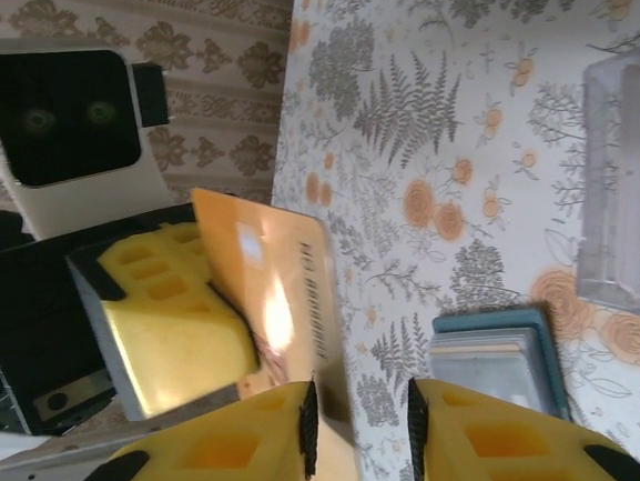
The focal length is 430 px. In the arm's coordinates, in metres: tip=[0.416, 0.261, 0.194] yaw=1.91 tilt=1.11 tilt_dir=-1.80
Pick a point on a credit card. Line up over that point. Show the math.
Credit card: at (274, 290)
Going straight down, the gripper lands at: (363, 399)
Offset right in the picture ≈ -0.008 m
Offset up in the picture ≈ 0.024 m
Picture right, in the arm's axes = (cos(yaw), sin(yaw)) = (cos(1.91), sin(1.91)) = (-0.333, 0.943)
Picture up, in the arm's axes = (-sin(yaw), cos(yaw)) = (-0.943, -0.333)
Move = offset right * picture right + offset up * picture up = -0.008 * (-0.333, 0.943) + 0.024 * (-0.943, -0.333) = (-0.020, -0.016) m
New position = tip + move = (0.416, 0.261) + (-0.020, -0.016) = (0.396, 0.245) m
Length of the move = sqrt((-0.020)^2 + (-0.016)^2) = 0.026 m
Already lined up (within 0.02 m)? 0.026 >= 0.02, so no
